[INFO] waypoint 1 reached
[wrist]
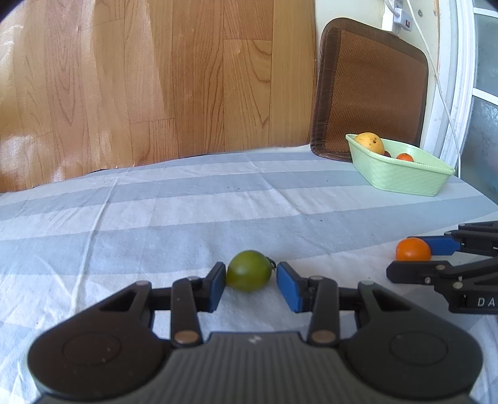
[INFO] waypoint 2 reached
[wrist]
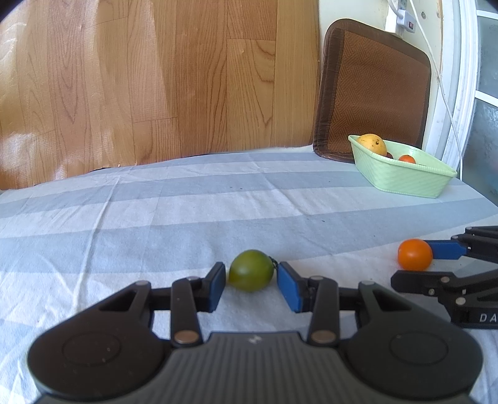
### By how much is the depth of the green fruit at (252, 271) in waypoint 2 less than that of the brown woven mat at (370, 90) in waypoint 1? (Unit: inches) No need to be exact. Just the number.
11

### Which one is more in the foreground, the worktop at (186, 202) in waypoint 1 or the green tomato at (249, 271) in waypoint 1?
green tomato

